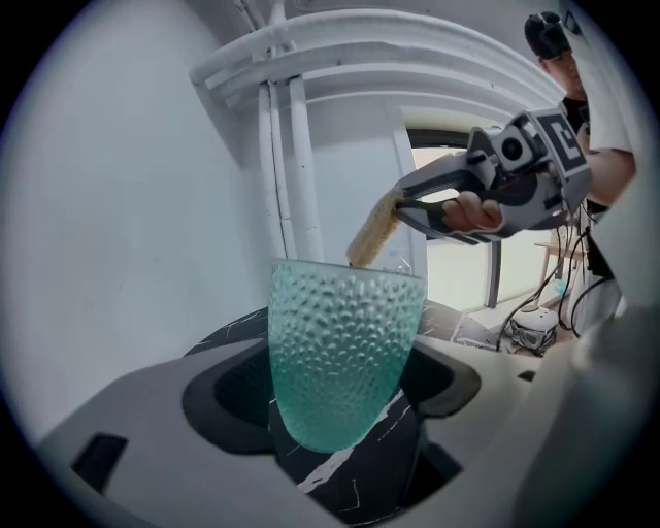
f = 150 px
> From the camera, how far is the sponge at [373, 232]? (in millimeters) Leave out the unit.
138
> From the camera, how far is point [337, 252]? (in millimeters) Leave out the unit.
921
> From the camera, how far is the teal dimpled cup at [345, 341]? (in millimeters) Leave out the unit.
58
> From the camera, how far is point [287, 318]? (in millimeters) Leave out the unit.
62
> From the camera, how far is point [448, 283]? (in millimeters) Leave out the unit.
1178
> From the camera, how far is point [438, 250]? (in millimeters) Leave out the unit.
1148
